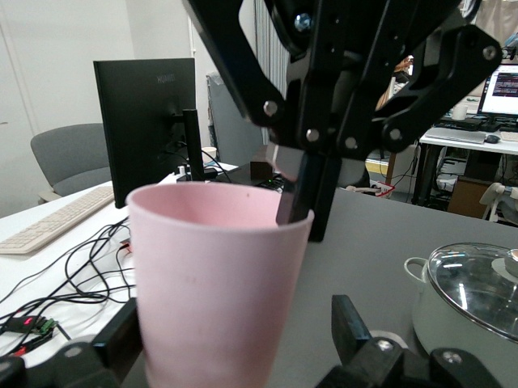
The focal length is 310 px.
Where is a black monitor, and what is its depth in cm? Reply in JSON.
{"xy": [146, 129], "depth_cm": 78.1}
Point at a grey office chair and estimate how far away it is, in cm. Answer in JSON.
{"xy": [69, 158], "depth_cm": 162.4}
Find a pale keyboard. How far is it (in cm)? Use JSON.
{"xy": [57, 226], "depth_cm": 90.7}
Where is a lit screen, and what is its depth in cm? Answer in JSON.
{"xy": [502, 93], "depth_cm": 198.8}
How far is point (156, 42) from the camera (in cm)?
220.5
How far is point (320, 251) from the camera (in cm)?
80.8
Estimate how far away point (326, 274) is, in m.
0.723
